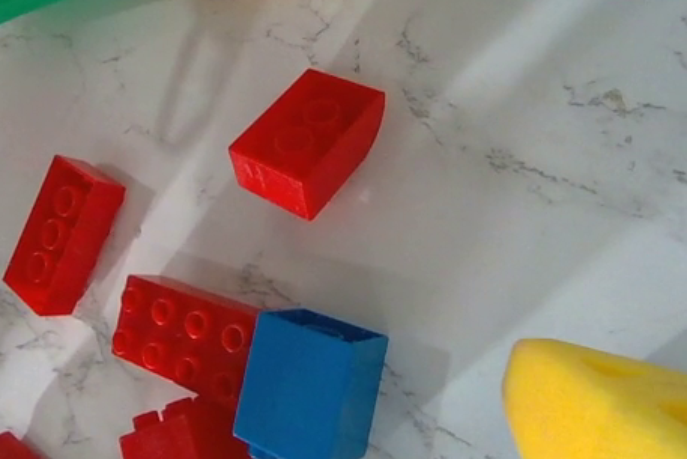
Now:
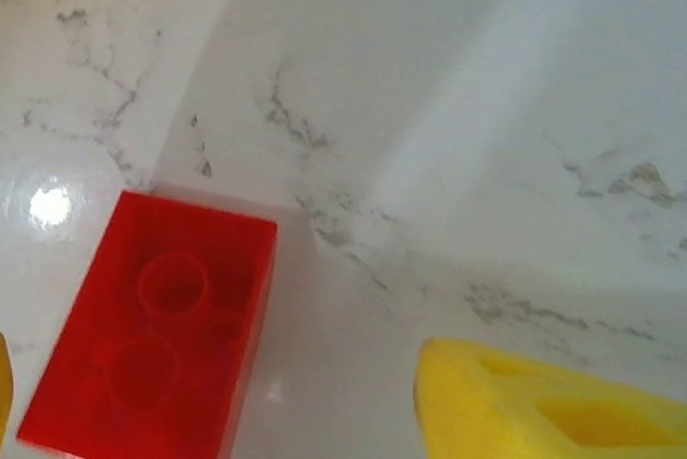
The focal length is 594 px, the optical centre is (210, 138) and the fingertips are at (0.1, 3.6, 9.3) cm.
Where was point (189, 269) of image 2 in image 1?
[331, 106]
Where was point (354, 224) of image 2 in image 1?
[431, 107]
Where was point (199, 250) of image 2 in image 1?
[339, 98]
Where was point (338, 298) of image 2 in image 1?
[413, 148]
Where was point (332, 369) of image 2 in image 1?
[400, 187]
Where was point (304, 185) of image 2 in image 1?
[409, 82]
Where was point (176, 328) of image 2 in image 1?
[316, 128]
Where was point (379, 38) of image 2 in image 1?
[470, 6]
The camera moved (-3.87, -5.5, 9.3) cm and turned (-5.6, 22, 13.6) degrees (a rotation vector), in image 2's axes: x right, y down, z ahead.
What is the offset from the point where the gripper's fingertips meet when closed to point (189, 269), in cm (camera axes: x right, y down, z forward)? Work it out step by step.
Same point in image 1: (331, 106)
Lens distortion: small
With the camera's turn undone = (331, 106) rotated by (5.6, -22, -13.6) degrees = (84, 47)
Shift in y = 47 − 269 = -222 px
Pixels from centre = 47 − 138 = -91 px
Depth = (focal length × move down − pixels from centre × move ahead) / shift = (594 × (-5.5) − (-91) × 9.3) / (-222) = (-3267 − (-846.3)) / (-222) = -2420.7 / (-222) = 10.9 cm
Right of the camera = (x − centre x) × depth / focal length = (189 − 210) × 10.9 / 594 = -0.4 cm
Down from the camera = (y − centre y) × depth / focal length = (269 − 138) × 10.9 / 594 = 2.4 cm
From the fingertips = (right, down, depth) − fingertips = (-0.4, 2.4, 10.9) − (0.1, 3.6, 9.3) = (-0.5, -1.2, 1.6) cm
Between the fingers? no
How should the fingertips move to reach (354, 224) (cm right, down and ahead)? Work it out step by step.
Same point in image 1: (431, 107)
Lens distortion: small
With the camera's turn undone = (431, 107) rotated by (5.6, -22, -13.6) degrees = (177, 29)
Shift in y = 29 − 224 = -195 px
Pixels from centre = 29 − 138 = -109 px
Depth = (focal length × move down − pixels from centre × move ahead) / shift = (594 × (-5.5) − (-109) × 9.3) / (-195) = (-3267 − (-1013.7)) / (-195) = -2253.3 / (-195) = 11.6 cm
Right of the camera = (x − centre x) × depth / focal length = (354 − 210) × 11.6 / 594 = 2.8 cm
Down from the camera = (y − centre y) × depth / focal length = (224 − 138) × 11.6 / 594 = 1.7 cm
From the fingertips = (right, down, depth) − fingertips = (2.8, 1.7, 11.6) − (0.1, 3.6, 9.3) = (2.7, -1.9, 2.3) cm
Between the fingers? no
